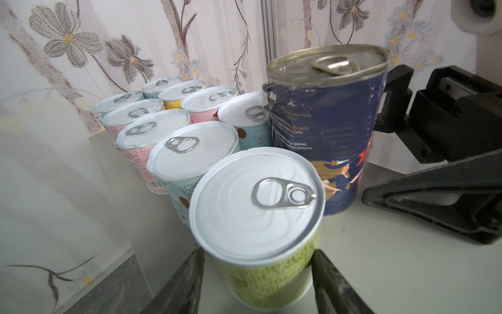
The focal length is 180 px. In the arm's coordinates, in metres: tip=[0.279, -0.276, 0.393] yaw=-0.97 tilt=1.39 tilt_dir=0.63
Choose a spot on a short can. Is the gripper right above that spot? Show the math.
Short can: at (257, 206)
Going straight down, the gripper lands at: (255, 256)
Offset right in the picture ≈ 0.005 m
Offset up in the picture ≈ 0.010 m
Picture right, in the arm's axes = (cos(yaw), sin(yaw)) = (cos(-0.97), sin(-0.97)) = (0.565, -0.825)
Picture up, in the arm's axes = (-sin(yaw), cos(yaw)) = (0.825, 0.565)
Move = offset right × picture right + offset up × picture up = 0.005 × (0.565, -0.825) + 0.010 × (0.825, 0.565) = (0.011, 0.002) m
New position = tip + move = (0.279, -0.276) + (0.011, 0.002) = (0.290, -0.274) m
Length of the move = √(0.011² + 0.002²) = 0.011 m
Lined up (within 0.02 m)? 0.011 < 0.02, so yes
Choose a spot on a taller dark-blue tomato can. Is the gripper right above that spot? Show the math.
Taller dark-blue tomato can: at (323, 89)
Going straight down, the gripper lands at: (255, 256)
Offset right in the picture ≈ 0.043 m
Offset up in the picture ≈ 0.041 m
Picture right, in the arm's axes = (cos(yaw), sin(yaw)) = (cos(-0.97), sin(-0.97)) = (0.565, -0.825)
Picture up, in the arm's axes = (-sin(yaw), cos(yaw)) = (0.825, 0.565)
Move = offset right × picture right + offset up × picture up = 0.043 × (0.565, -0.825) + 0.041 × (0.825, 0.565) = (0.058, -0.012) m
New position = tip + move = (0.279, -0.276) + (0.058, -0.012) = (0.337, -0.288) m
Length of the move = √(0.058² + (-0.012)²) = 0.059 m
Lined up (within 0.02 m)? 0.059 ≥ 0.02, so no
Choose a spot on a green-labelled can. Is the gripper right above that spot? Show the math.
Green-labelled can: at (183, 156)
Going straight down, the gripper lands at: (255, 256)
Offset right in the picture ≈ -0.054 m
Offset up in the picture ≈ 0.068 m
Picture right, in the arm's axes = (cos(yaw), sin(yaw)) = (cos(-0.97), sin(-0.97)) = (0.565, -0.825)
Picture up, in the arm's axes = (-sin(yaw), cos(yaw)) = (0.825, 0.565)
Move = offset right × picture right + offset up × picture up = -0.054 × (0.565, -0.825) + 0.068 × (0.825, 0.565) = (0.026, 0.083) m
New position = tip + move = (0.279, -0.276) + (0.026, 0.083) = (0.305, -0.193) m
Length of the move = √(0.026² + 0.083²) = 0.087 m
Lined up (within 0.02 m)? 0.087 ≥ 0.02, so no
